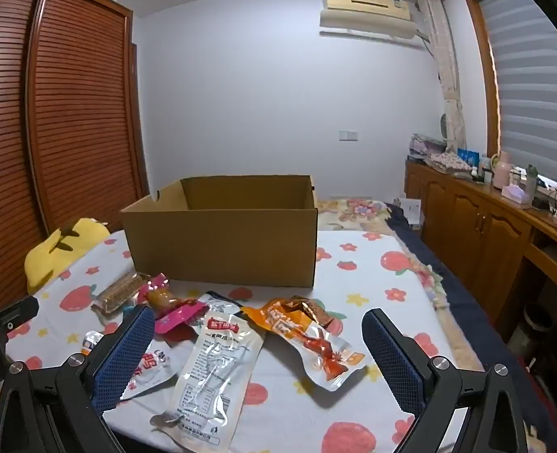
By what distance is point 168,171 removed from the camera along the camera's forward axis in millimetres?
2260

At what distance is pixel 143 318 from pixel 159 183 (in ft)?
8.387

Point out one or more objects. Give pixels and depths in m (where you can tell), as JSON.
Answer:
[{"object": "long clear pouch", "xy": [213, 373]}, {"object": "orange packet", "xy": [306, 328], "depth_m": 0.270}, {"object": "wooden cabinet", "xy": [489, 227]}]

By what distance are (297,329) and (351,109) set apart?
85.78 inches

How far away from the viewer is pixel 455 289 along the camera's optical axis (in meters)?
0.709

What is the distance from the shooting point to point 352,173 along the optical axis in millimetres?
2220

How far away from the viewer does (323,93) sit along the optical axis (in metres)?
1.952

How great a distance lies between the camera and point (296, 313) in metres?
0.294

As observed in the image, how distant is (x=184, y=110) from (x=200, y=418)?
2394 millimetres

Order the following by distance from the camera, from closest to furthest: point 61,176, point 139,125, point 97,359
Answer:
point 97,359 → point 61,176 → point 139,125

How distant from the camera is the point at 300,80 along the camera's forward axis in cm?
191.8

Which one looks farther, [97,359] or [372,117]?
[372,117]

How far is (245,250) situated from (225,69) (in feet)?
7.054

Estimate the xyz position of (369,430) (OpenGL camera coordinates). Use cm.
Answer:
(8.5, -17.5, -15.2)

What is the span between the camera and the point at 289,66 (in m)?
1.869

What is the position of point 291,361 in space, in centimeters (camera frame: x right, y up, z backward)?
(1.6, -14.3, -23.8)

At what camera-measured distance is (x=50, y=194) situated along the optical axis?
642 millimetres

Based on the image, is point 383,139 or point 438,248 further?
point 383,139
